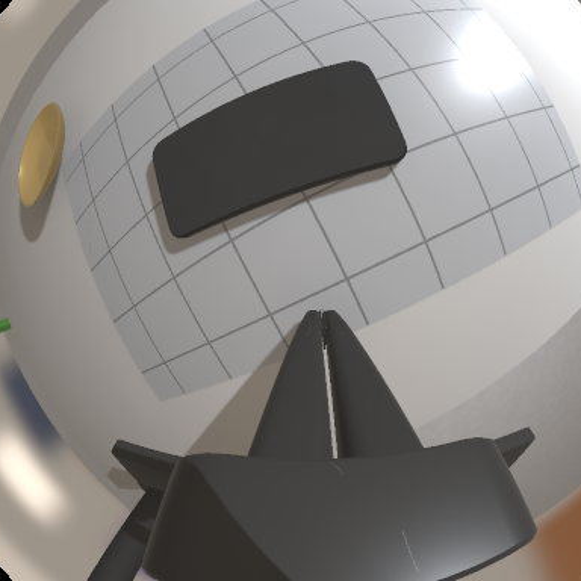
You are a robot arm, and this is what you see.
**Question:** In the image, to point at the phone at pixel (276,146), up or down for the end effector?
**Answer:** Up

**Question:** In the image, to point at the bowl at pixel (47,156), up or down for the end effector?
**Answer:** Up

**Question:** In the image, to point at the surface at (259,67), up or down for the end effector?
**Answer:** Up

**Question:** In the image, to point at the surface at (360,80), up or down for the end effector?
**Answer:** Up

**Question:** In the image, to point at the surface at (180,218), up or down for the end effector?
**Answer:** Up

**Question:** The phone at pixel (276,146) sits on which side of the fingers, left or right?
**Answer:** Left

